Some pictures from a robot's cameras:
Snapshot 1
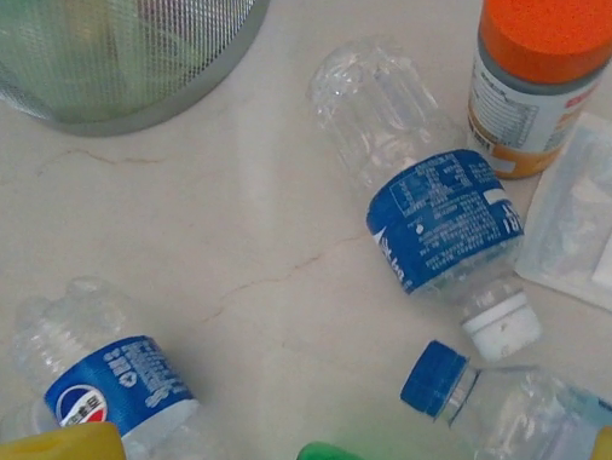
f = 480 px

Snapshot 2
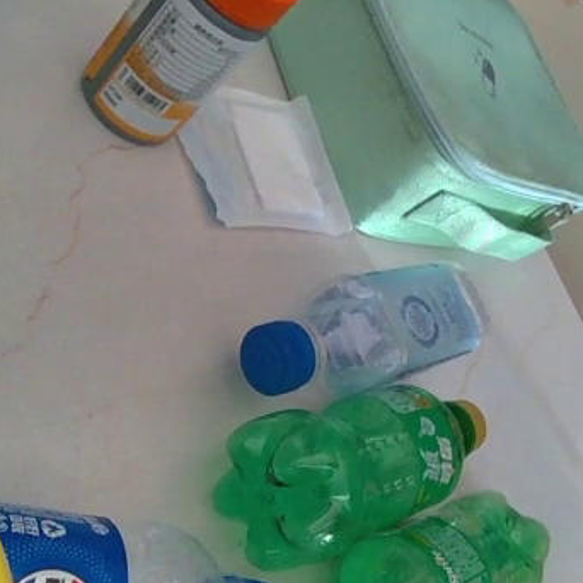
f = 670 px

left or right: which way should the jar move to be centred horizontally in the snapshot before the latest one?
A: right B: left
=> B
